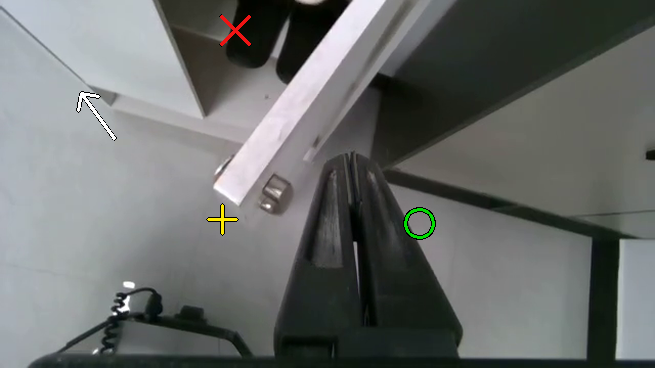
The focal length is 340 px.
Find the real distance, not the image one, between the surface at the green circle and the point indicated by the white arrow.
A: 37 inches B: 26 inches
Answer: A
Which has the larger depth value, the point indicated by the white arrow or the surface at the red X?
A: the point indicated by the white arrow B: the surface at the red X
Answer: A
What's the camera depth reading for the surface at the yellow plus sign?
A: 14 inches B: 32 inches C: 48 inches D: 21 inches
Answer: B
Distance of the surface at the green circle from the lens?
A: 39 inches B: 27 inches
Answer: A
